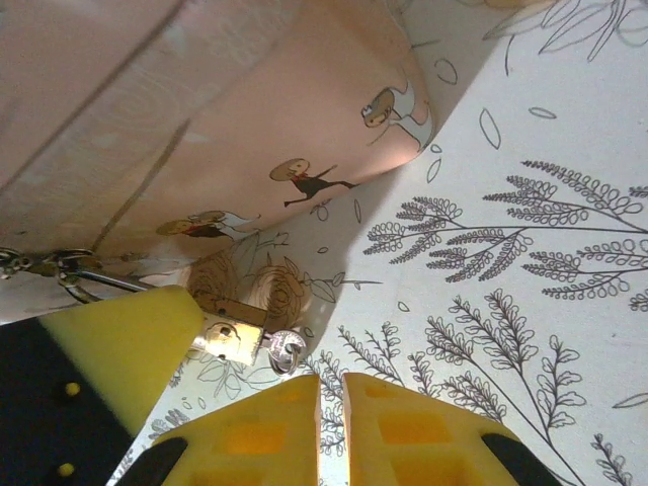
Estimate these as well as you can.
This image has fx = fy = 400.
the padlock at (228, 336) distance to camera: 132 mm.
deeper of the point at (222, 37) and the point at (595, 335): The point at (595, 335).
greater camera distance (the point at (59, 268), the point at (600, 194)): The point at (59, 268).
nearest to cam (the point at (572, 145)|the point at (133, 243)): The point at (572, 145).
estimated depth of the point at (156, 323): 110 mm.
